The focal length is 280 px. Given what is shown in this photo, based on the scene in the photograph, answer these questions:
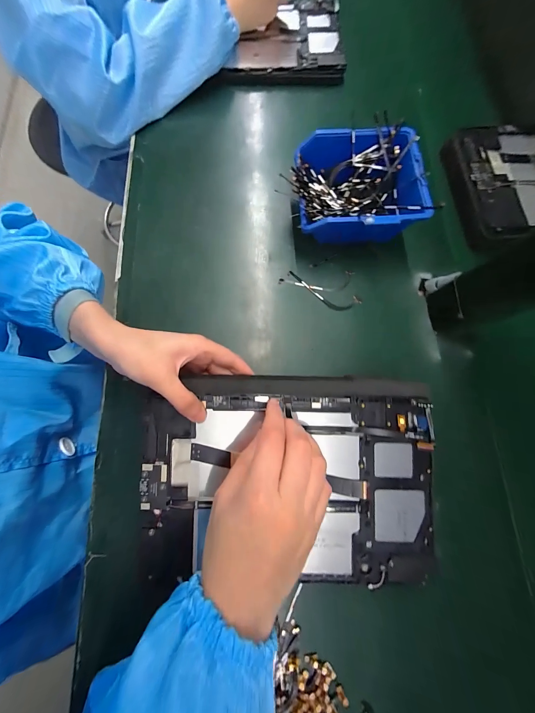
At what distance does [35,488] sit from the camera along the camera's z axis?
21.8 centimetres

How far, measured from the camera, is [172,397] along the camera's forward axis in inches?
8.42

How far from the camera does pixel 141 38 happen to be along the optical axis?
10.95 inches

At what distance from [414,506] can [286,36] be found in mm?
602

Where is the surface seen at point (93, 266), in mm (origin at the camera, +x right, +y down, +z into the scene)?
(-184, -98, 267)

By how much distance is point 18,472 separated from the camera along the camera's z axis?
0.677ft

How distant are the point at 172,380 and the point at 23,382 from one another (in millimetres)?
129

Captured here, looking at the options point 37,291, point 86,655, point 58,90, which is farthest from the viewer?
point 58,90

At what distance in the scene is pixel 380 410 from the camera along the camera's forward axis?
0.806 ft

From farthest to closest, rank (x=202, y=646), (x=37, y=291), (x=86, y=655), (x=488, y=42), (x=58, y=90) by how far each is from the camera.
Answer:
(x=488, y=42) > (x=58, y=90) > (x=86, y=655) > (x=37, y=291) > (x=202, y=646)

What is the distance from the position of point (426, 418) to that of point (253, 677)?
201 millimetres

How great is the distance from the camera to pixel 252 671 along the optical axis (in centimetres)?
16.7

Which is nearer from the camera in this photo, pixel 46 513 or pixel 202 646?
pixel 202 646

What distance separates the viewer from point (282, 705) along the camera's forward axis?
0.249 m

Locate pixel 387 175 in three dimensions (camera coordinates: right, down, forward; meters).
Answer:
(0.133, -0.207, 0.301)

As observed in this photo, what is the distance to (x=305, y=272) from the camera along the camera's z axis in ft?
1.037

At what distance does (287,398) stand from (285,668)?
0.722ft

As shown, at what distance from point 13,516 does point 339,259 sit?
0.373 m

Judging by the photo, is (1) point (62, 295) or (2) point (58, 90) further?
(2) point (58, 90)

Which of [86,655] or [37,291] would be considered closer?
[37,291]

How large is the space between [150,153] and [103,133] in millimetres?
69

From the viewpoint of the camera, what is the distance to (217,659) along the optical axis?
0.541 feet

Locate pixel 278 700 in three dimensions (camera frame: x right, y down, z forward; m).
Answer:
(0.007, 0.271, 0.250)
